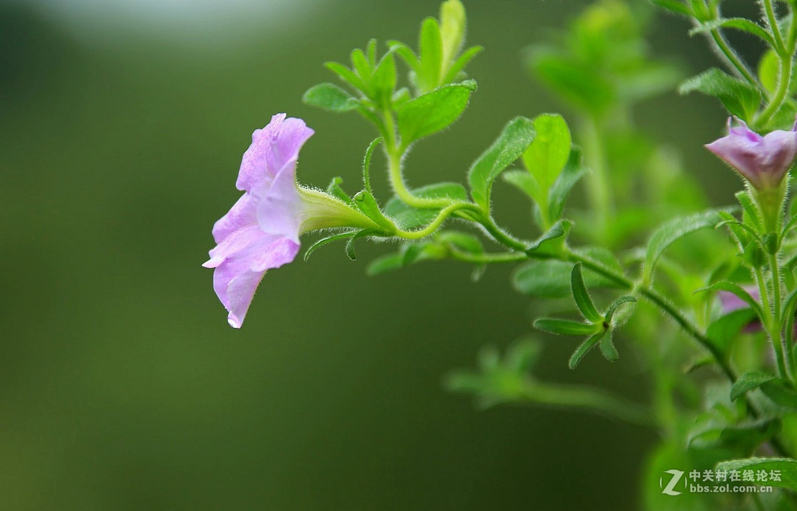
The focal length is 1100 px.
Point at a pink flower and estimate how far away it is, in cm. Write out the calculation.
Position in the image: (269, 216)
Edge pixels: (228, 320), (306, 125)
Size in the image = √((306 − 228)² + (320 − 125)²) = 210 px
True size ≈ 4.8 cm
Depth = focal length × true size ÷ size in the image = 1100 × 4.8 ÷ 210 = 25.1 cm
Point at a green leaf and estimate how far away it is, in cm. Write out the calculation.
Position in the image: (551, 279)
Edge pixels: (511, 279), (615, 284)
Size in the image = √((615 − 511)² + (284 − 279)²) = 104 px
True size ≈ 2.8 cm
Depth = focal length × true size ÷ size in the image = 1100 × 2.8 ÷ 104 = 29.6 cm
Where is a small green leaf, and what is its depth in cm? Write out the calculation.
Position in the image: (499, 158)
Edge pixels: (473, 196), (527, 119)
Size in the image = √((527 − 473)² + (196 − 119)²) = 94 px
True size ≈ 2.4 cm
Depth = focal length × true size ÷ size in the image = 1100 × 2.4 ÷ 94 = 28.1 cm
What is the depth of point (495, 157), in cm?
27.2
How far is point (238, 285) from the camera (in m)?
0.252
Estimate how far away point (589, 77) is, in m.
0.443
